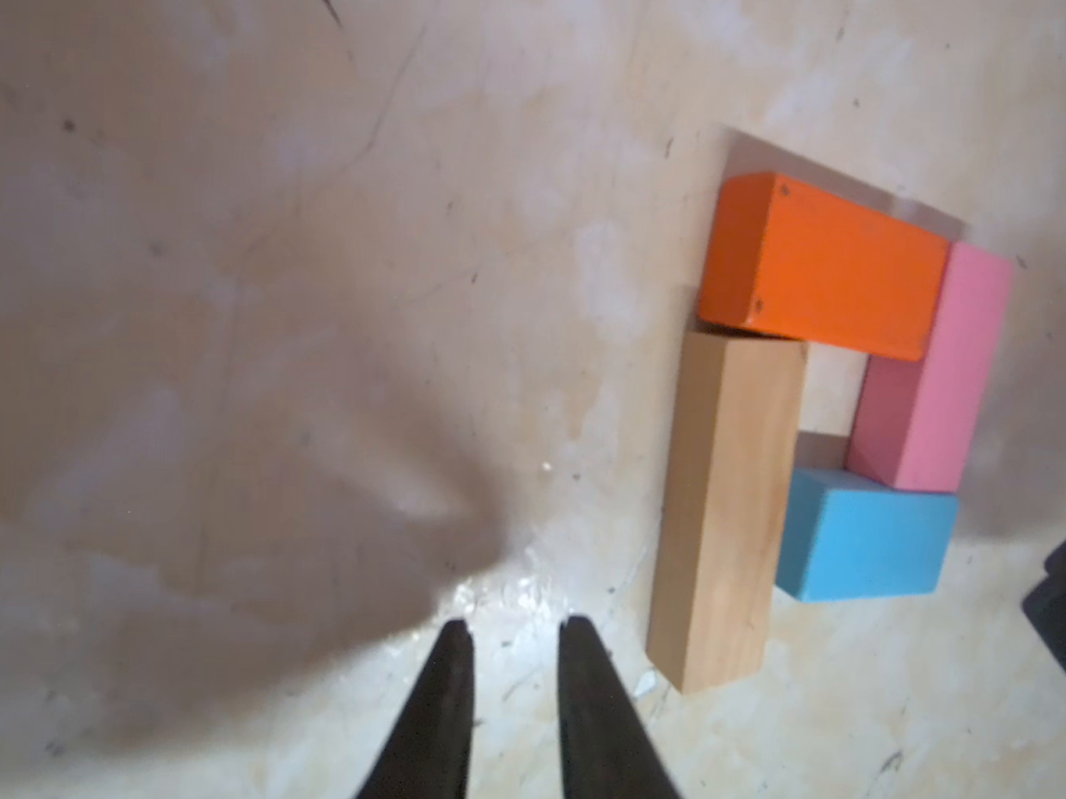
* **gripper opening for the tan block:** 0.029 m
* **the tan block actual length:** 0.075 m
